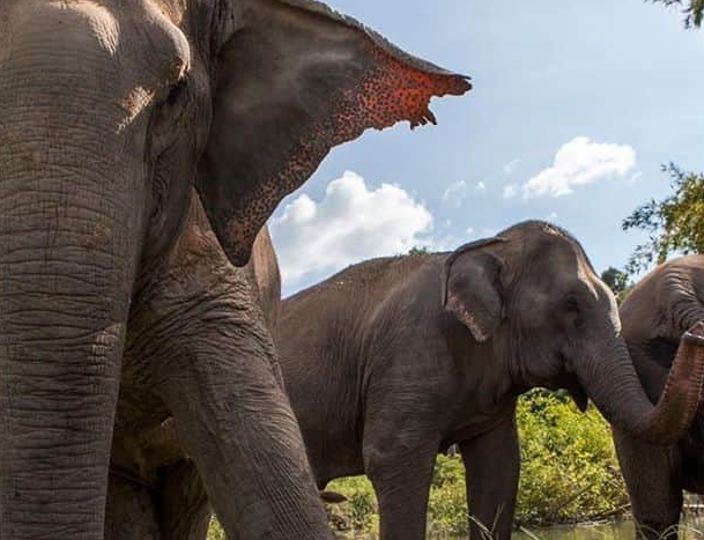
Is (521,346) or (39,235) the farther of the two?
(521,346)

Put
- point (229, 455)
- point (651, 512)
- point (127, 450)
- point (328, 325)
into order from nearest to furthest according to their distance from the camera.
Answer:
point (229, 455), point (127, 450), point (651, 512), point (328, 325)

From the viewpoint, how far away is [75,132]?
9.89 feet

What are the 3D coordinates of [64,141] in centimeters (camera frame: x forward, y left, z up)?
(299, 80, 36)

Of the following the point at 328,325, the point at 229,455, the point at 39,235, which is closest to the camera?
the point at 39,235

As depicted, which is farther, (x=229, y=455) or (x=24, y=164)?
(x=229, y=455)

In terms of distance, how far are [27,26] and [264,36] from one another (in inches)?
50.8

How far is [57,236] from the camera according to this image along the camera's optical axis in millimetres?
2924

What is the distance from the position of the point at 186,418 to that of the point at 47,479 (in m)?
0.82

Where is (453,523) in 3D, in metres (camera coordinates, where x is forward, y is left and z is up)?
(18.35, -1.72, -4.29)

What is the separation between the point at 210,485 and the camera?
3646mm

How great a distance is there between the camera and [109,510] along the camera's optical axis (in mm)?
5350

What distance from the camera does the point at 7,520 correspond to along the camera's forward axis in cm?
296

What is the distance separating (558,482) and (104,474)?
655 inches

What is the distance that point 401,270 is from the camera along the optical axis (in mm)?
9181

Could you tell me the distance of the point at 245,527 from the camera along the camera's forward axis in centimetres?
349

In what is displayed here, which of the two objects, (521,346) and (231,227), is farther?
(521,346)

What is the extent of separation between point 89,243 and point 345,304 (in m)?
6.34

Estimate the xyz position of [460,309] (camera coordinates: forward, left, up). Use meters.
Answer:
(7.90, -0.78, -0.29)

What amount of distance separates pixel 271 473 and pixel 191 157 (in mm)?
1129

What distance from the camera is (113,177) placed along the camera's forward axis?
308cm

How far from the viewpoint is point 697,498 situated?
66.1 feet

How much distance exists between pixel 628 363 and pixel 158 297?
4.57 m
